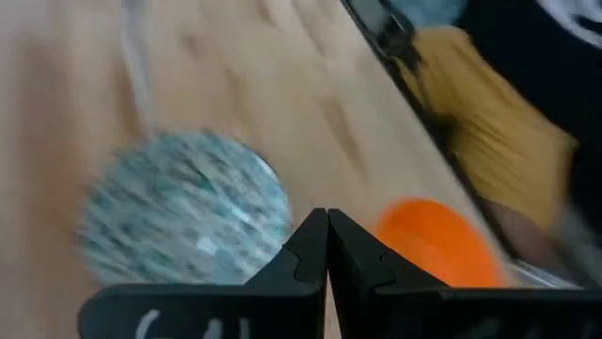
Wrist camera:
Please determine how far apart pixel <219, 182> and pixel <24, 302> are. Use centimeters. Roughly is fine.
14 centimeters

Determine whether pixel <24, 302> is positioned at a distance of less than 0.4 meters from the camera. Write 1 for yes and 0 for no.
1

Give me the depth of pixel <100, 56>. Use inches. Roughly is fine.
11 inches

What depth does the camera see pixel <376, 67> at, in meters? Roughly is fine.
0.43 meters

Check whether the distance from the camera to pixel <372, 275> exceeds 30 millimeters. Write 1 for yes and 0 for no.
1

